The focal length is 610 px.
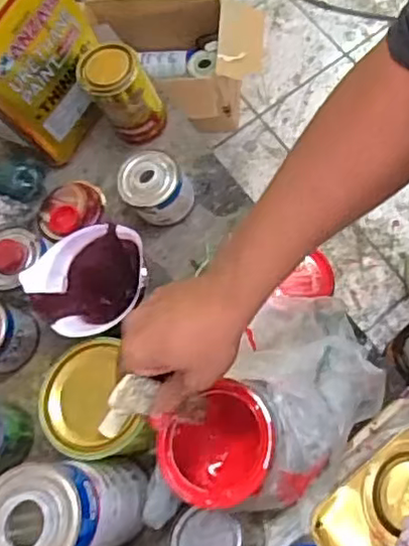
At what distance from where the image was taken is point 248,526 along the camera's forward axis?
0.681m

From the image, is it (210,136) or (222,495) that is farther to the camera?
(210,136)

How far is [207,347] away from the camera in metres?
0.463

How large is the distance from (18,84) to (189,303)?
0.388 m

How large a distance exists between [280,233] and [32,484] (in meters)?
0.294

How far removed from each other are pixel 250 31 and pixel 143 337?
3.767 ft

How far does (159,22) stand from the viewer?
5.175 feet

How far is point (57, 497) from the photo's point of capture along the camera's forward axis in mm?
556

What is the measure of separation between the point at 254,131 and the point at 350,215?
4.152 feet

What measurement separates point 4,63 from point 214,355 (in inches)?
16.25

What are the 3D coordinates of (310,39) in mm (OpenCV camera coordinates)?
(309, -685, 1688)

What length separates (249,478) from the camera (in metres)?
0.581

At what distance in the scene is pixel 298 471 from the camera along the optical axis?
2.002ft

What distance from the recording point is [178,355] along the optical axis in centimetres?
46.8

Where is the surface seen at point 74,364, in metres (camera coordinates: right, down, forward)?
(-0.115, 0.079, 0.635)

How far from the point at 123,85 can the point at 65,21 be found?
0.322ft

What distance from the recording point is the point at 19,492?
21.86 inches

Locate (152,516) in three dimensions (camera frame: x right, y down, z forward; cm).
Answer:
(-4.1, 22.6, 65.9)

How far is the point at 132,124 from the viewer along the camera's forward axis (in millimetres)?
796
